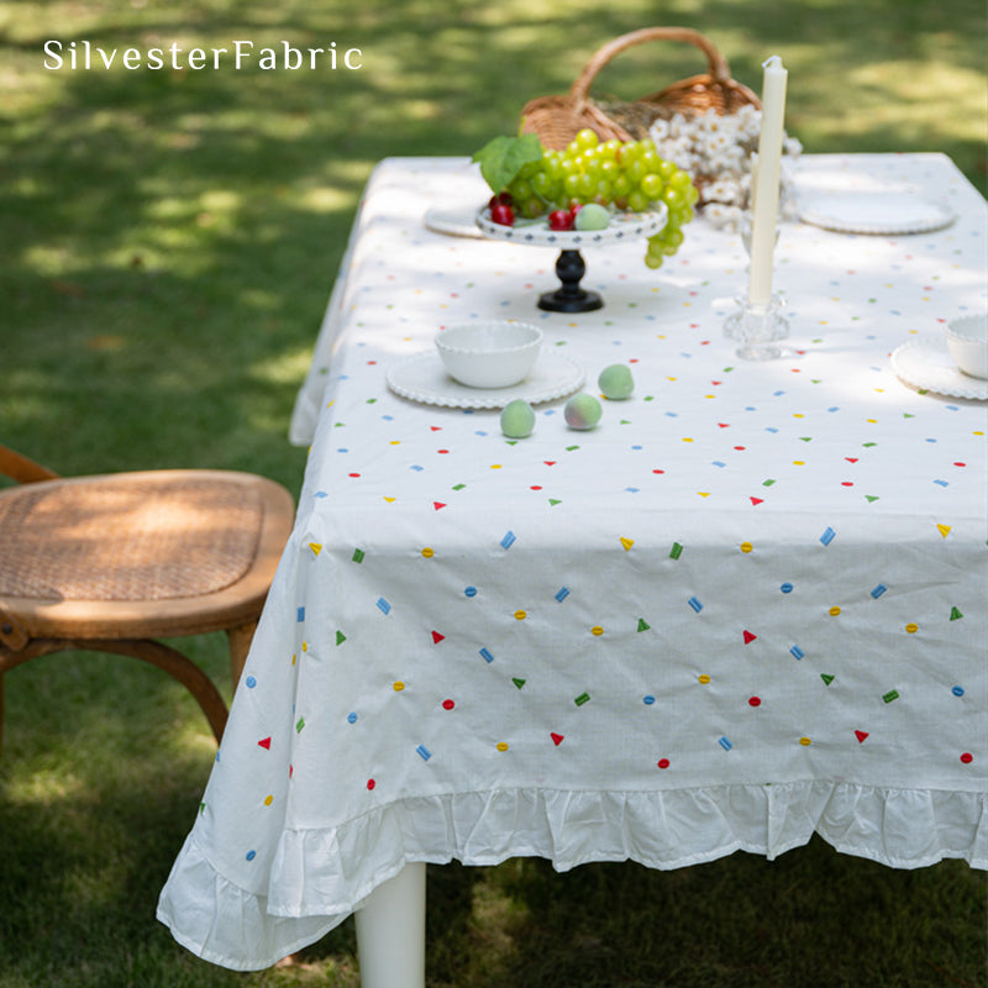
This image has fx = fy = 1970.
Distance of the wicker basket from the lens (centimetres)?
Its depth is about 298 cm.
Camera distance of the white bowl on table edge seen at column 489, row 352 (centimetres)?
Roughly 208 cm.
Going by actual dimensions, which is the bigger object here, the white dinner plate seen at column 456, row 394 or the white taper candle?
The white taper candle, in real size.
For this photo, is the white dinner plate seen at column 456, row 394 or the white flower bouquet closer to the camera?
The closer one is the white dinner plate.
